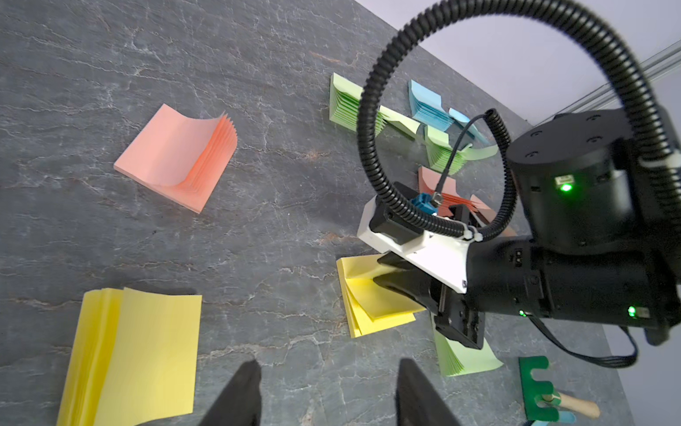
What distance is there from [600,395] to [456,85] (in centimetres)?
59.5

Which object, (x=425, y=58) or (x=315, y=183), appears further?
(x=425, y=58)

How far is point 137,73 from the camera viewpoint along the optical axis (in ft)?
0.904

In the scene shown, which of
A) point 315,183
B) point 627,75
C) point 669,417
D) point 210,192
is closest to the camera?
point 627,75

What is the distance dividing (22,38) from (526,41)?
32.40 inches

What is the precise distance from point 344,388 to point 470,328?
0.127 m

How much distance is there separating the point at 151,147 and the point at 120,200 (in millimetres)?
51

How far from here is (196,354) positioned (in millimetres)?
228

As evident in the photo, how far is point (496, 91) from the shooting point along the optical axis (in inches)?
30.36

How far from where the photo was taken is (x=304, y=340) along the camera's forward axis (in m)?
0.279

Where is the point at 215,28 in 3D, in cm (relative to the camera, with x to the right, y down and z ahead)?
(-15.2, -21.0, 34.7)

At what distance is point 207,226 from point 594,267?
280 mm

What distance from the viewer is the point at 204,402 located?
22.1 centimetres

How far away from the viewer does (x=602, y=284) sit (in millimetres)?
178

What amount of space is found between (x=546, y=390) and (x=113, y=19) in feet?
2.107

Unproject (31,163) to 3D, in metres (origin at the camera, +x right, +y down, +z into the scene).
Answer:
(-0.232, -0.035, 0.207)

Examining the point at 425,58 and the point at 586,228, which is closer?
the point at 586,228

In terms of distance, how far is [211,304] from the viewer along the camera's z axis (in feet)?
0.803

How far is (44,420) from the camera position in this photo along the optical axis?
17.1cm

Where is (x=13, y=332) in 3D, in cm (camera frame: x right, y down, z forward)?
(-20.7, 7.1, 17.5)

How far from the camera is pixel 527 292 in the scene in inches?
8.01

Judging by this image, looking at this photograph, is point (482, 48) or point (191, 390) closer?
point (191, 390)

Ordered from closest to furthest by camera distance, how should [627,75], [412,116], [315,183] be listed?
[627,75] → [315,183] → [412,116]
